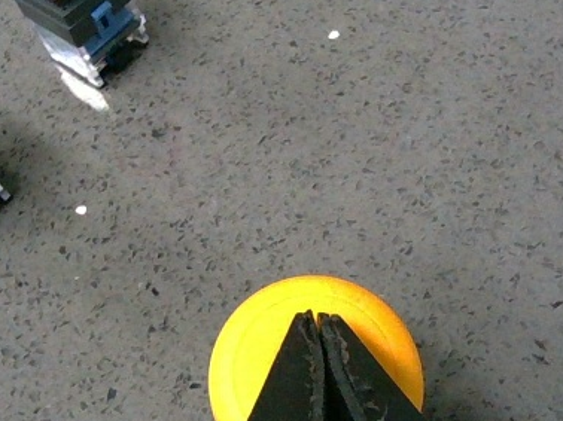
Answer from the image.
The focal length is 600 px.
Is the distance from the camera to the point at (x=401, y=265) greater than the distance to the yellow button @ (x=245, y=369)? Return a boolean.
true
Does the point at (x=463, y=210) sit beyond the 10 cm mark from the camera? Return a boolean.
true
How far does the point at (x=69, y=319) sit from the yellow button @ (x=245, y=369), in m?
~0.113 m
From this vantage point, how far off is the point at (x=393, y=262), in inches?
~7.9 in
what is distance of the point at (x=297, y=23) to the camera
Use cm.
~25.3 cm
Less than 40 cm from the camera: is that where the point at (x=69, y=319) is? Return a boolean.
true
